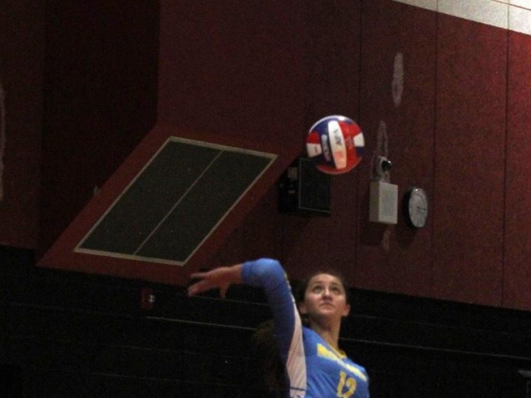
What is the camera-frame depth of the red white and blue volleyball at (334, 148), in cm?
1157.1
